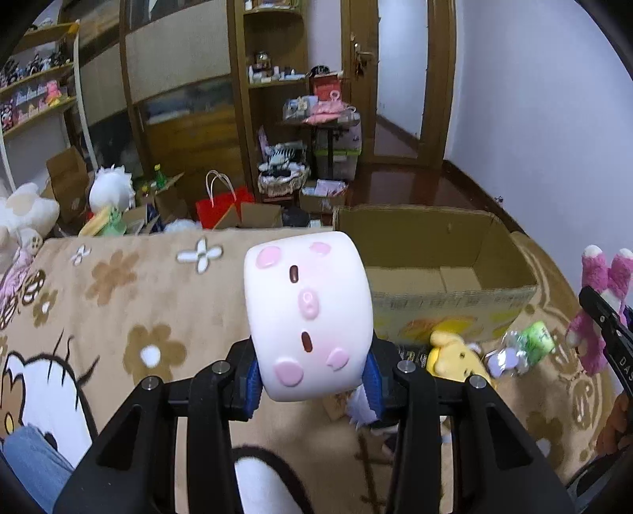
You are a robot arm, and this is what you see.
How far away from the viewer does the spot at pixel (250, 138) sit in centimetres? 115.3
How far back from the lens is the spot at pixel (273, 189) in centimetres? 122.5
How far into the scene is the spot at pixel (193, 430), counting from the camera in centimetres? 4.6
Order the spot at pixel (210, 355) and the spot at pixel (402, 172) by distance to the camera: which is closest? spot at pixel (210, 355)
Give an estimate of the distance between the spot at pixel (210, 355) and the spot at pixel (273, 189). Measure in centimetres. 106.9
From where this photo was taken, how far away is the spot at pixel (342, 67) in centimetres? 134.0
